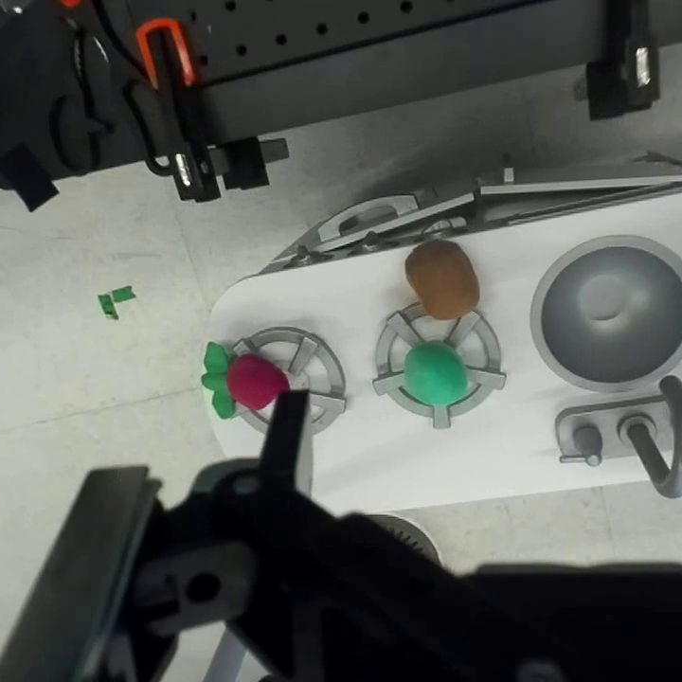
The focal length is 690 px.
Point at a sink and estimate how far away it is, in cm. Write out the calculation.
Location: (542, 312)
Edge pixels: (592, 239), (638, 386)
Apparent span = sqrt((638 - 592)^2 + (386 - 239)^2) = 154 px
Physical span ≈ 15.7 cm
Distance from the camera = focal length * physical span / apparent span = 690 * 15.7 / 154 = 70.3 cm
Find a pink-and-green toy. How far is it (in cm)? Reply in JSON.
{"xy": [256, 381], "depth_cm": 72.3}
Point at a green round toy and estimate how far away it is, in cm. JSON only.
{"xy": [437, 375], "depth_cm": 65.3}
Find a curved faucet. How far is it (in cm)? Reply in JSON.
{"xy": [654, 454], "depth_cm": 63.6}
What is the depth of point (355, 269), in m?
0.718
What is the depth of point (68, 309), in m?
1.328
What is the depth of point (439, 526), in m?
1.325
